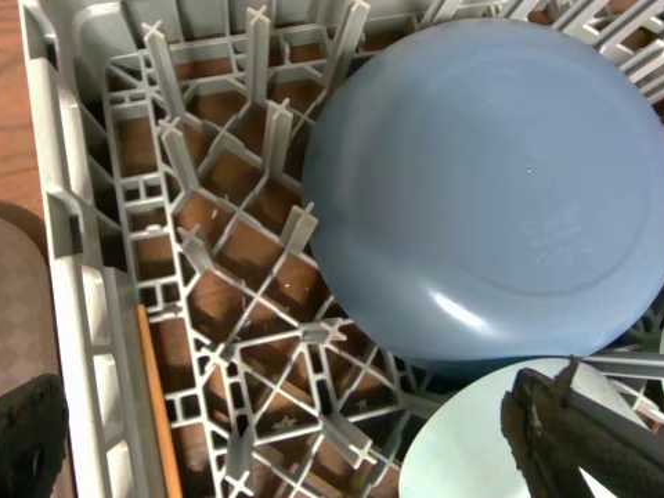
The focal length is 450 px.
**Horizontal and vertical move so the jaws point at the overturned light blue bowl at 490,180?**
9.5 centimetres to the right, 1.5 centimetres up

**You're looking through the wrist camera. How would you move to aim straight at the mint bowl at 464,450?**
7.7 centimetres to the right, 8.3 centimetres down

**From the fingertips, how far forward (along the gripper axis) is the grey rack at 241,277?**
17.8 centimetres

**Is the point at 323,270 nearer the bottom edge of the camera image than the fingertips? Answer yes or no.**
no

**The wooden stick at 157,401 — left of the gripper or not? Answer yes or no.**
yes

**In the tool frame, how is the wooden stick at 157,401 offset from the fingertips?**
6.9 centimetres to the left, 11.2 centimetres down, 12.0 centimetres forward

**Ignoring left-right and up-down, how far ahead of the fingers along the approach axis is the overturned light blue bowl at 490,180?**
12.5 centimetres

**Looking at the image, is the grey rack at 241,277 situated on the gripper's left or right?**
left

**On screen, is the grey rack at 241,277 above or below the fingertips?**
above

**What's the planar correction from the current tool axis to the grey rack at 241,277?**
2.4 centimetres to the left, 6.4 centimetres down

